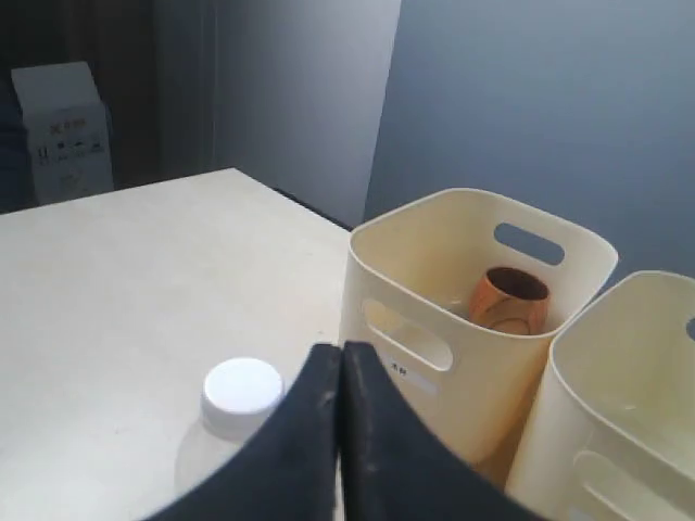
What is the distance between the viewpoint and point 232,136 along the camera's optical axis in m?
1.498

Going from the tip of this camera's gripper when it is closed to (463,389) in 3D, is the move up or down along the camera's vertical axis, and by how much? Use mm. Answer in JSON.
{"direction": "down", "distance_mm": 75}

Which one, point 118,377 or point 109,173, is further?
point 109,173

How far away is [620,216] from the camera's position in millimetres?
812

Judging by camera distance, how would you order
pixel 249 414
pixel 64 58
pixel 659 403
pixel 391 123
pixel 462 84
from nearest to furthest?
pixel 249 414, pixel 659 403, pixel 462 84, pixel 391 123, pixel 64 58

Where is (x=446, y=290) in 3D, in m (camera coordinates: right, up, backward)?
(0.115, -0.060, -0.609)

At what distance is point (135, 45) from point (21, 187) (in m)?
0.520

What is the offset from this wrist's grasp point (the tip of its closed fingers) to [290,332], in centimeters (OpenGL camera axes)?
(-5.5, -6.3, -41.6)

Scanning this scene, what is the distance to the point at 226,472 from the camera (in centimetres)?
7.0

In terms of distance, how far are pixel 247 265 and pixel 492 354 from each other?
356 millimetres

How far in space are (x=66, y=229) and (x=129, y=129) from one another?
3.589 ft

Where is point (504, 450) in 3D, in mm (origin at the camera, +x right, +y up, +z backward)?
(128, -173, -437)

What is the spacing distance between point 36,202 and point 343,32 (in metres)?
0.899

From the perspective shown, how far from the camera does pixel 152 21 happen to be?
1.578 meters

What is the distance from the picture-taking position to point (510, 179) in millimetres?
920

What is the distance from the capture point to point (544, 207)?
2.927 feet

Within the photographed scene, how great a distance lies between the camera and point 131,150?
65.97 inches

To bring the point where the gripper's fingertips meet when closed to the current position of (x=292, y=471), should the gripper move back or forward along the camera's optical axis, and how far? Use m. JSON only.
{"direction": "back", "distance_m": 0.050}

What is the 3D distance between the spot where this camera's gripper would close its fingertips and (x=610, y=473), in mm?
249

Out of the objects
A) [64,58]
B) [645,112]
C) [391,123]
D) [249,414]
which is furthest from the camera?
[64,58]

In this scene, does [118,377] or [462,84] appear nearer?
[118,377]

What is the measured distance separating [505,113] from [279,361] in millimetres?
607

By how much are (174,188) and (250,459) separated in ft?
2.521

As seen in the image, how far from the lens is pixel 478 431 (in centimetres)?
40.0

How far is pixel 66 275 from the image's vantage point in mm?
567

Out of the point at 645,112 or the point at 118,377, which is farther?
the point at 645,112

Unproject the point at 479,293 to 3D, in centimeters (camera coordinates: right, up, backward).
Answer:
(13.4, -5.6, -53.5)
